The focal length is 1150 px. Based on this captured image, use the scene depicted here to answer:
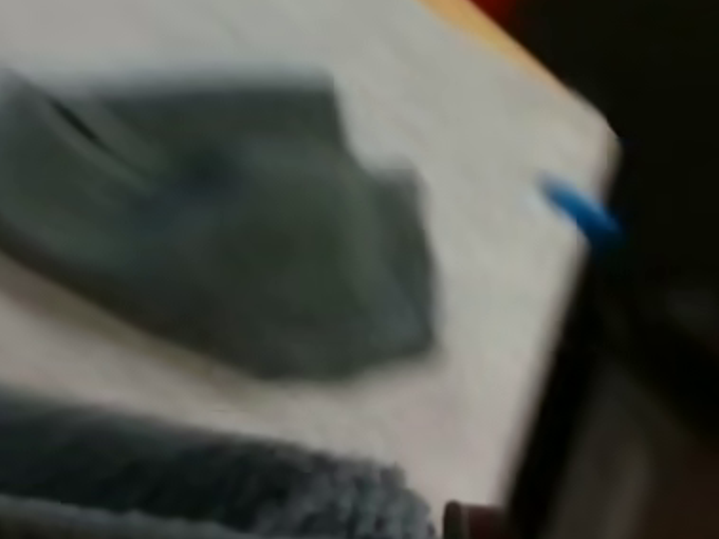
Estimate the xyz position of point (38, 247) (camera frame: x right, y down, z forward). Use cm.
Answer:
(-12.4, -0.8, 44.5)

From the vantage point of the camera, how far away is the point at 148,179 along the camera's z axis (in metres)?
0.46

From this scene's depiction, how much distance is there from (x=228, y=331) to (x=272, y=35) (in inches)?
5.63

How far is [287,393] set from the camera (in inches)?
19.96

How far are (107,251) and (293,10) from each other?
0.519ft

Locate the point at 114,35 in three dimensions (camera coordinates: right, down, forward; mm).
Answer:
(-103, -99, 482)

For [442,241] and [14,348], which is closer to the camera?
[14,348]

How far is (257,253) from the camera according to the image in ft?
1.60

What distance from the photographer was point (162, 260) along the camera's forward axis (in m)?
0.47

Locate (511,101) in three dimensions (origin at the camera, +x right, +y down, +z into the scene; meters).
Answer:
(0.082, -0.091, 0.623)

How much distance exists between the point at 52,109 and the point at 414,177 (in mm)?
191

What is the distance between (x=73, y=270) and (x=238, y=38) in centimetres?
13.7

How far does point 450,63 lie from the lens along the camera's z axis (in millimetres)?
599

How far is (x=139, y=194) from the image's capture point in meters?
0.46

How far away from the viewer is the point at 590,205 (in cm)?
65.0

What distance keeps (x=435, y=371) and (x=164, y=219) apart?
16.5 centimetres

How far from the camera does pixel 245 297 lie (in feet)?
1.59

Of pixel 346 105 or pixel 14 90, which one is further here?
pixel 346 105

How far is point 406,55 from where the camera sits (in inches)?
22.90

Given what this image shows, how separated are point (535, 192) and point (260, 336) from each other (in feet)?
0.66
